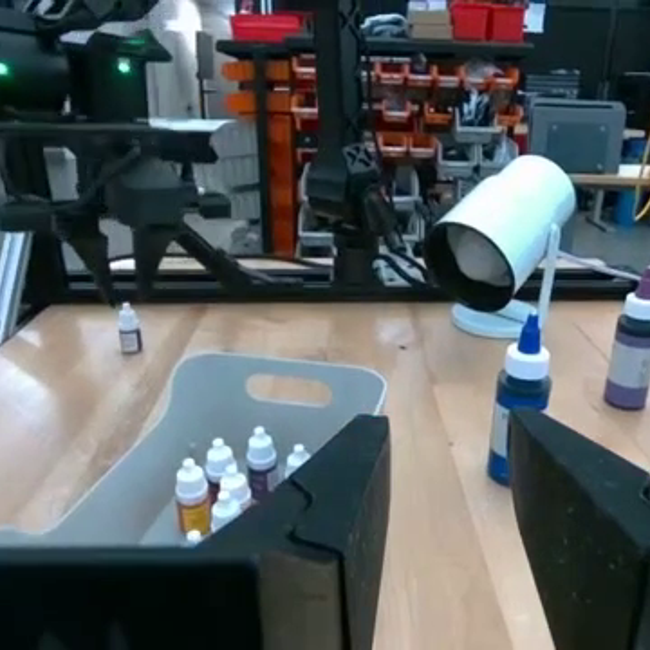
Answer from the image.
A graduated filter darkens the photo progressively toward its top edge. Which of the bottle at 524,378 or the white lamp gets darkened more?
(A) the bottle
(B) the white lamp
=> (B)
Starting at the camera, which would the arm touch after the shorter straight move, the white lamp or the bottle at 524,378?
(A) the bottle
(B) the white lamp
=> (A)
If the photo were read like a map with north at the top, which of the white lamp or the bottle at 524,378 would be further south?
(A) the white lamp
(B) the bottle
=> (B)
